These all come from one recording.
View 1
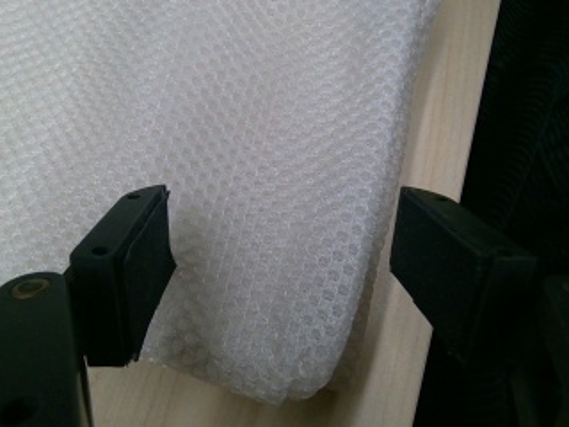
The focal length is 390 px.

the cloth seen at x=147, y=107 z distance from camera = 14cm
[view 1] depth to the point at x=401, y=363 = 13cm
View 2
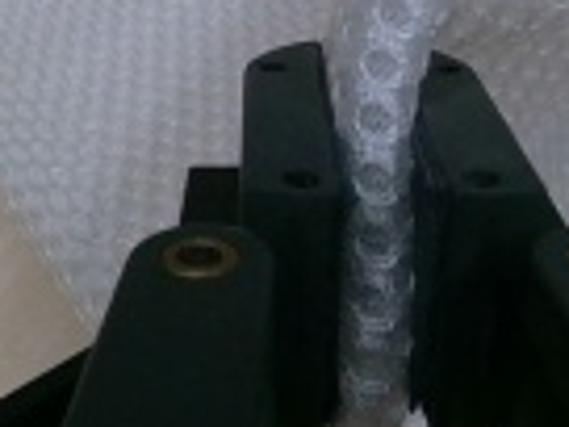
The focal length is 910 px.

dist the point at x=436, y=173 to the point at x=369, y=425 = 3cm
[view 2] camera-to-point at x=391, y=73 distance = 9cm
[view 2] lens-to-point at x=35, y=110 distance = 19cm
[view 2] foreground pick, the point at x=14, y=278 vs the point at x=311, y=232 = The point at x=311, y=232
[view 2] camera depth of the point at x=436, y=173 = 8cm
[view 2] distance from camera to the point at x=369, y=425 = 10cm
